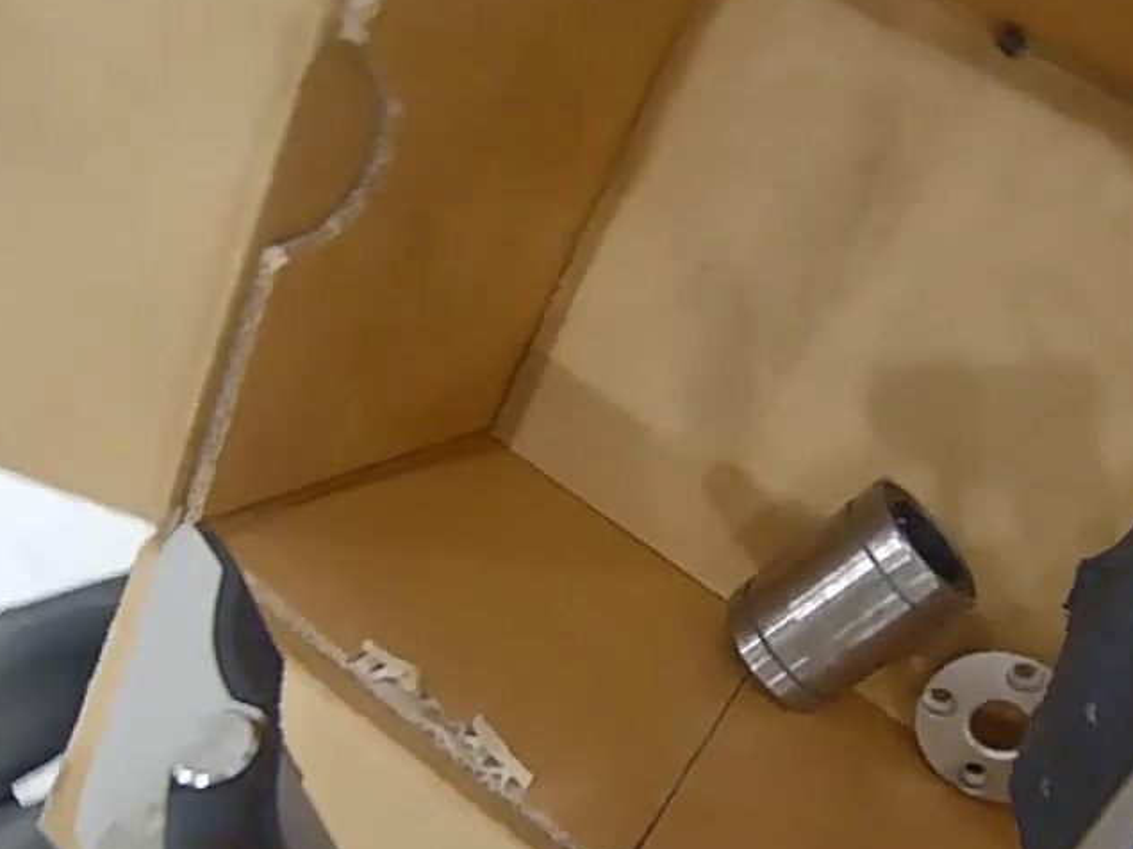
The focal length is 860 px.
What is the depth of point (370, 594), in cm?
23.9
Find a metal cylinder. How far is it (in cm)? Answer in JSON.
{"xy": [880, 578], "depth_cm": 26.8}
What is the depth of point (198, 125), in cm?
18.1
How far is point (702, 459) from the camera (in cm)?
32.9
